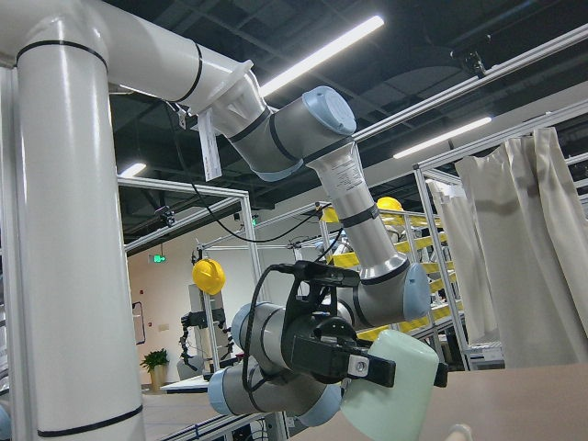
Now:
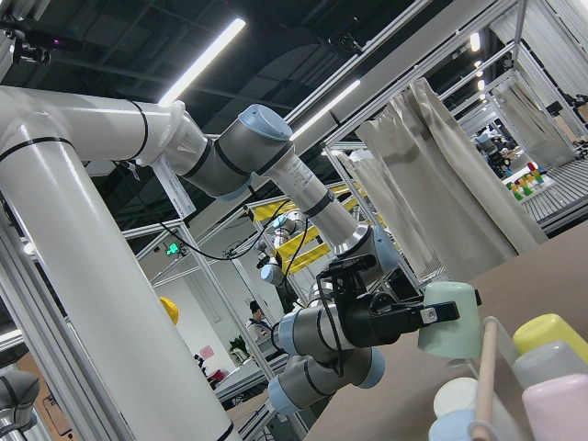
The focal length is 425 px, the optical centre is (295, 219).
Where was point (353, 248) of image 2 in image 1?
[379, 278]
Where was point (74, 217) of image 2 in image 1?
[67, 130]
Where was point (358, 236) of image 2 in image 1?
[390, 267]
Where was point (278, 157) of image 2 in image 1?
[329, 150]
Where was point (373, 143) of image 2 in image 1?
[470, 182]
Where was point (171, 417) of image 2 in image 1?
[73, 372]
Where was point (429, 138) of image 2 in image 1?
[535, 196]
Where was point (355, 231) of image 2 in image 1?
[388, 260]
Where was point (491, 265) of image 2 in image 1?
[557, 362]
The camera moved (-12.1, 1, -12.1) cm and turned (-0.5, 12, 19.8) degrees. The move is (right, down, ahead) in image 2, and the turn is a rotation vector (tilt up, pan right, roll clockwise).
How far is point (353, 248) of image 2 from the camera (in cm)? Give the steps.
Same point in image 1: (379, 278)
Lens distortion: small
Without the rotation = (379, 278) rotated by (0.5, -12, -19.8) degrees = (305, 257)
Parallax in x = 305 - 353 = -48 px
Pixels from centre = 305 - 295 = 10 px
Depth = (focal length * move right - pixels from centre * move ahead) / parallax = (425 * (-12.1) - 10 * (-12.1)) / (-48) = (-5142.5 - (-121)) / (-48) = -5021.5 / (-48) = 104.6 cm
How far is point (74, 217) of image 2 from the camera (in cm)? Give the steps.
Same point in image 1: (67, 130)
Lens distortion: small
Without the rotation = (67, 130) rotated by (0.5, -12, -19.8) degrees = (-85, 224)
Parallax in x = -85 - 74 = -159 px
Pixels from centre = -85 - 295 = -380 px
Depth = (focal length * move right - pixels from centre * move ahead) / parallax = (425 * (-12.1) - (-380) * (-12.1)) / (-159) = (-5142.5 - 4598) / (-159) = -9740.5 / (-159) = 61.3 cm
